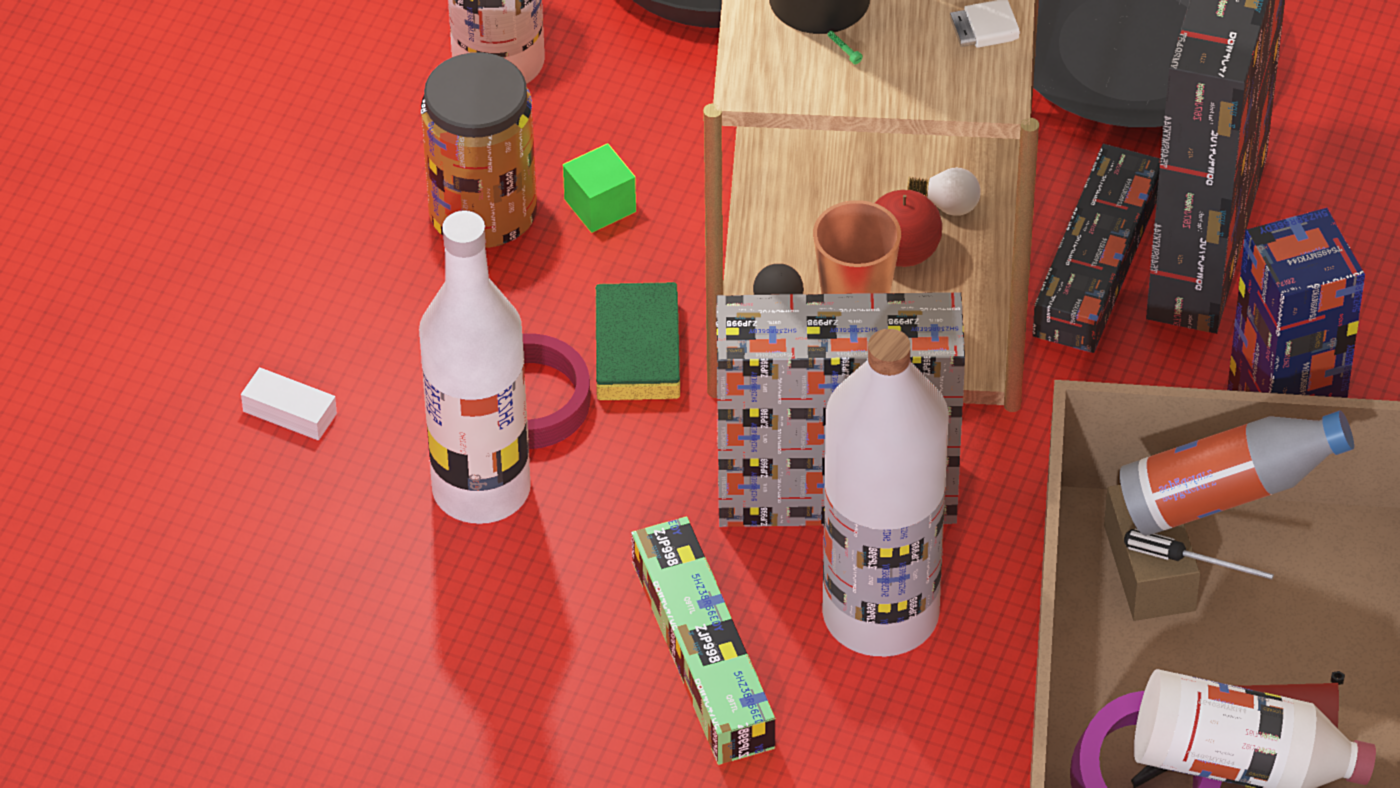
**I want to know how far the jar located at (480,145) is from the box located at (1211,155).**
0.57 meters

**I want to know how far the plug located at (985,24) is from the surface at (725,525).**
0.44 meters

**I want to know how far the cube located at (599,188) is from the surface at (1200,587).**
0.59 meters

